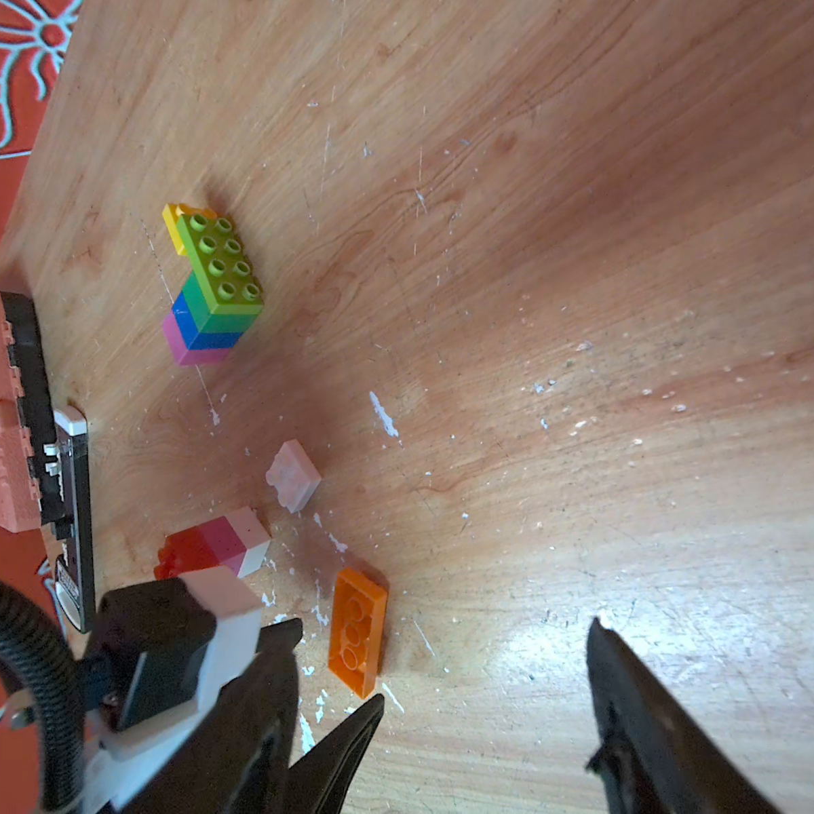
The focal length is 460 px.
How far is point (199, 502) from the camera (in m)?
0.381
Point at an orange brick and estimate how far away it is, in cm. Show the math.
Pixel: (358, 631)
Opposite edges: (352, 690), (363, 569)
Span in pixels = √((363 - 352)² + (690 - 569)²) = 121 px
Physical span ≈ 7.0 cm
Distance from the camera = focal length · physical span / span in pixels = 460 · 7.0 / 121 = 26.6 cm
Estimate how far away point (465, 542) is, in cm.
22.5
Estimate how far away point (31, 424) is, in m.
0.553
